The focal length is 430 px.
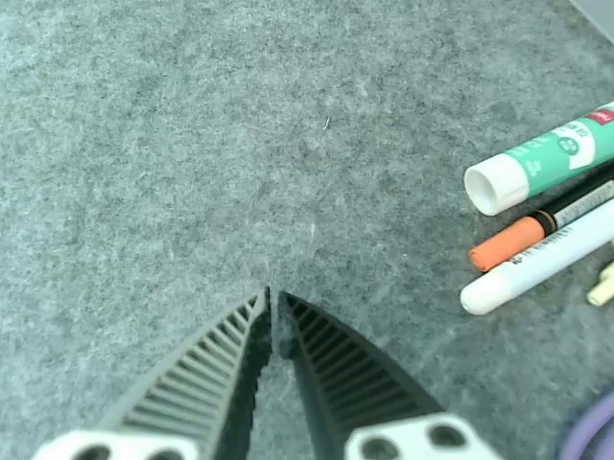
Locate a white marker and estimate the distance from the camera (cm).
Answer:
[537, 271], 14.8 cm

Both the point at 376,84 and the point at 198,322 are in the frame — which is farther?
the point at 376,84

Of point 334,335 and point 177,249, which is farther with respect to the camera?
point 177,249

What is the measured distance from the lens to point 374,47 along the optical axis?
187mm

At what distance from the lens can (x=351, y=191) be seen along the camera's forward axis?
167 millimetres

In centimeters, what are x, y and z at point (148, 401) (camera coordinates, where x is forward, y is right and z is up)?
(8.7, -3.1, -3.4)

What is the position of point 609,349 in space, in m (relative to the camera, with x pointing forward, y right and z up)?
(0.150, 0.106, -0.041)

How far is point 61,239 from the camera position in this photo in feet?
0.53

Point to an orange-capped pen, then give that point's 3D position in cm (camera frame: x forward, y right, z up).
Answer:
(537, 227), at (15.4, 8.2, 0.1)

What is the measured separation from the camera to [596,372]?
148 mm

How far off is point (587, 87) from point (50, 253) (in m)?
0.22

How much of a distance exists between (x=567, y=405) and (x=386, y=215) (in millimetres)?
88

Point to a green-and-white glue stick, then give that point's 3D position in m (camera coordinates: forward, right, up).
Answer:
[547, 158], at (0.153, 0.085, 0.026)

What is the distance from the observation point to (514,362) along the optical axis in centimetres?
14.9

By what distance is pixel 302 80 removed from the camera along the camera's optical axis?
181mm

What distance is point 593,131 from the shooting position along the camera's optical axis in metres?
0.16

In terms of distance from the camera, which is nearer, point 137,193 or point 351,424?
point 351,424

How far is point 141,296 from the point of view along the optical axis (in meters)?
0.15

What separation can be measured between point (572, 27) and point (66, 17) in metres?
0.22

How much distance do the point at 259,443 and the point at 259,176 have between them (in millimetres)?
94
